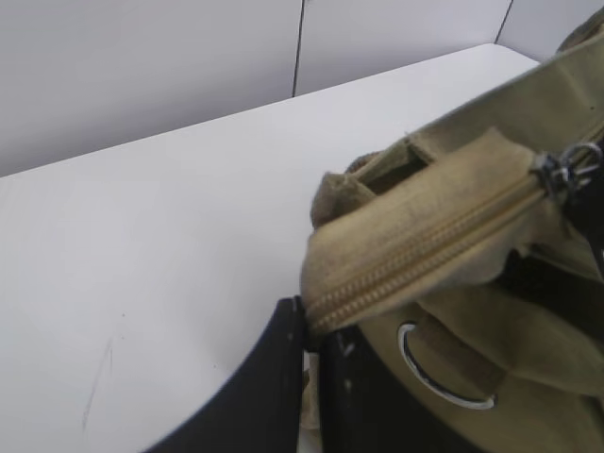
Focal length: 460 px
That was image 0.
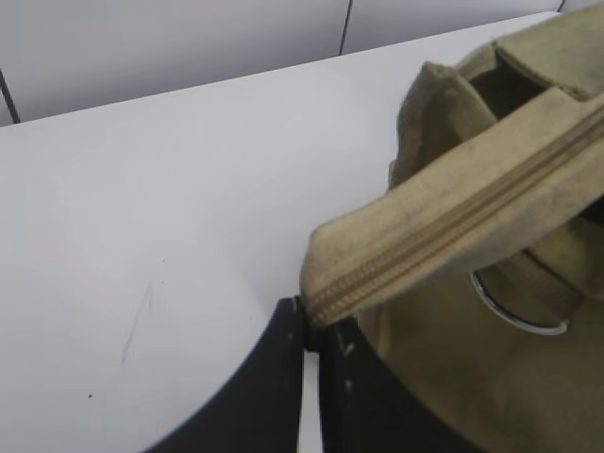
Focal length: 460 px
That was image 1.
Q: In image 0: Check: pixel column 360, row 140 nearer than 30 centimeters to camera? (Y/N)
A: N
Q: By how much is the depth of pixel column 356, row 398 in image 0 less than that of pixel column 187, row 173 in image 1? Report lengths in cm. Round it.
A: 29
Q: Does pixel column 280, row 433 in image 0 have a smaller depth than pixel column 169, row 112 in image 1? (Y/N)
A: Y
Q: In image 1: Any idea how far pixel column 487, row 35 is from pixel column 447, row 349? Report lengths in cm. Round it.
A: 47
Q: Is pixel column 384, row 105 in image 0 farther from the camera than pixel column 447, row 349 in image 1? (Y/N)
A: Y
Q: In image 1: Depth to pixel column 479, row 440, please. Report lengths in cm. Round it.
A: 25
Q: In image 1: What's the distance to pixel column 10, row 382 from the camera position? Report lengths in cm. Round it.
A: 24
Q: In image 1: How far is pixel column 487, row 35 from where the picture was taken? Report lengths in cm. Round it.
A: 59
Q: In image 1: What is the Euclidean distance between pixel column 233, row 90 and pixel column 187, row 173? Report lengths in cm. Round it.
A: 12
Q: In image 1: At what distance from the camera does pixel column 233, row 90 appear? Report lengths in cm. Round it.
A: 44
